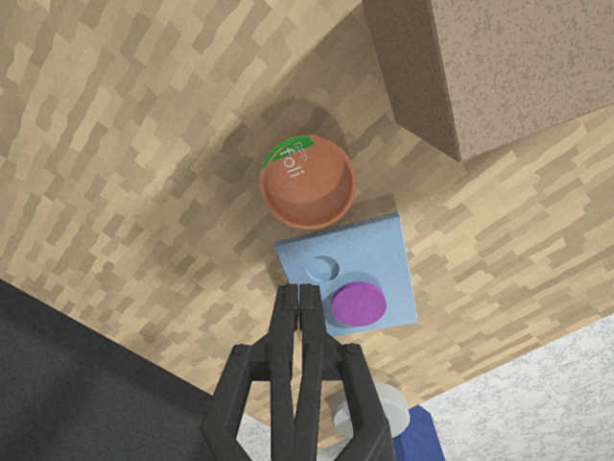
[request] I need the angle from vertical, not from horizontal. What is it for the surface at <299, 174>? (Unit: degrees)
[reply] 90
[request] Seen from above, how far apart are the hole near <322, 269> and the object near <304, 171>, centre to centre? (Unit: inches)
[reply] 3.0
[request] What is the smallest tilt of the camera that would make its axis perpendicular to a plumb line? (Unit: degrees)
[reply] 62
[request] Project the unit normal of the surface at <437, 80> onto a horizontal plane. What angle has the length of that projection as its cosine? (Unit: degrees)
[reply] 1
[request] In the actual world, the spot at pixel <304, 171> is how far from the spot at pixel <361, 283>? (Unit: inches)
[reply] 4.2
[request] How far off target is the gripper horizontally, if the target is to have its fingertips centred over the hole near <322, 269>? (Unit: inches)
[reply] 1.7
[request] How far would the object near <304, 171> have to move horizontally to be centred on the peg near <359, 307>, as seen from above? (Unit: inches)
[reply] 4.7
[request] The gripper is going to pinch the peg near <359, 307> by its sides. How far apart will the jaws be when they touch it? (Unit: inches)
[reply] 1.9
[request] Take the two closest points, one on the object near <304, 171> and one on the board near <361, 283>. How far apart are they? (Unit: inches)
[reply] 0.3
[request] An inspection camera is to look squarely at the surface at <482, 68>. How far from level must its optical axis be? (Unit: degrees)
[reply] 90
